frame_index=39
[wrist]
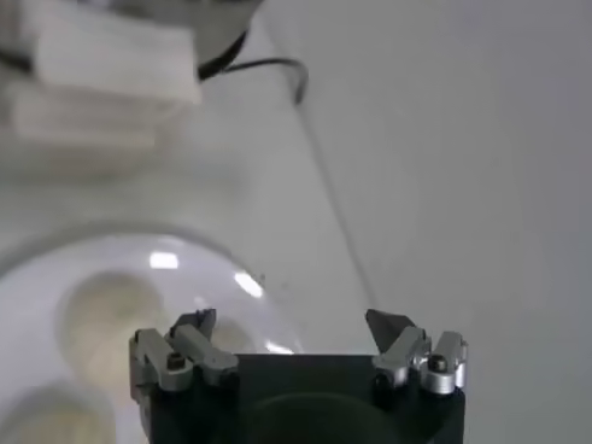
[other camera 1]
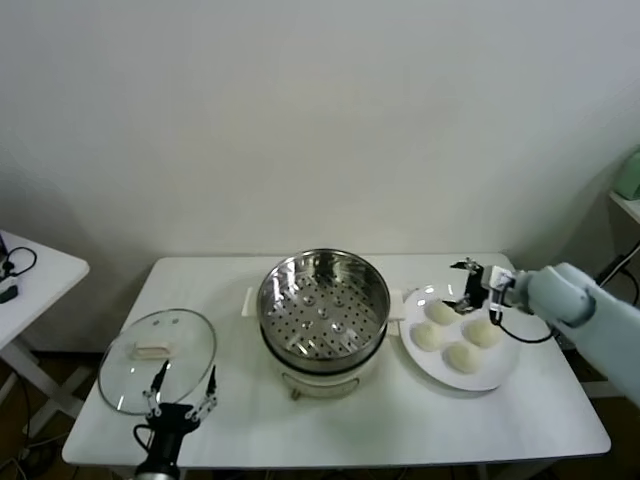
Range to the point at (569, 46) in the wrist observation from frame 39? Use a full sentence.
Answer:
The depth of the point at (569, 46) in the wrist observation from frame 39 is 35.6 cm.
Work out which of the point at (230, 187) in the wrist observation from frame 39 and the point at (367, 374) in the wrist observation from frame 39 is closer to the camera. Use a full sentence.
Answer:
In the depth comparison of the point at (230, 187) in the wrist observation from frame 39 and the point at (367, 374) in the wrist observation from frame 39, the closer one is the point at (367, 374) in the wrist observation from frame 39.
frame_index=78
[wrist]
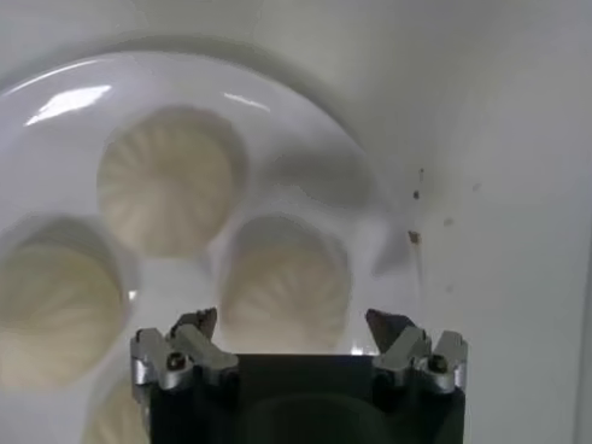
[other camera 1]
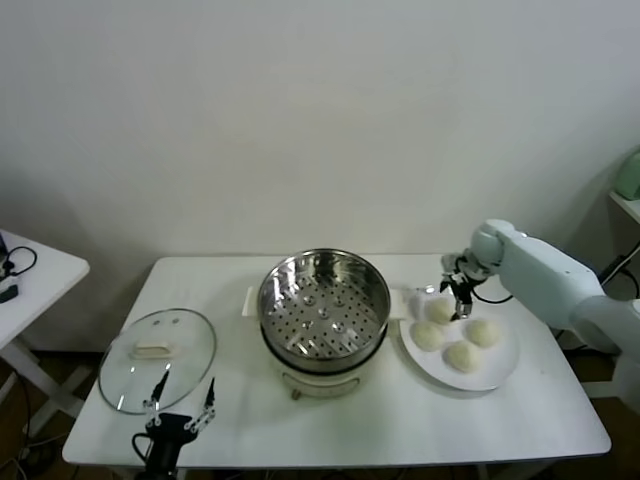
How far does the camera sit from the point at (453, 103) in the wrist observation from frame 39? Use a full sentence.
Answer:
Relative to the camera, the point at (453, 103) in the wrist observation from frame 39 sits at a depth of 44.3 cm.
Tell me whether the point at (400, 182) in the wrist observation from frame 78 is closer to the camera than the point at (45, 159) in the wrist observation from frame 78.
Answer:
No
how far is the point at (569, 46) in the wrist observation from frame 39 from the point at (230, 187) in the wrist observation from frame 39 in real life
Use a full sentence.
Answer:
The distance of the point at (230, 187) in the wrist observation from frame 39 from the point at (569, 46) in the wrist observation from frame 39 is about 33.7 cm.
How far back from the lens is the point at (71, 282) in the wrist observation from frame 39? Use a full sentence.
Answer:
In camera coordinates, the point at (71, 282) in the wrist observation from frame 39 has a depth of 29.7 cm.
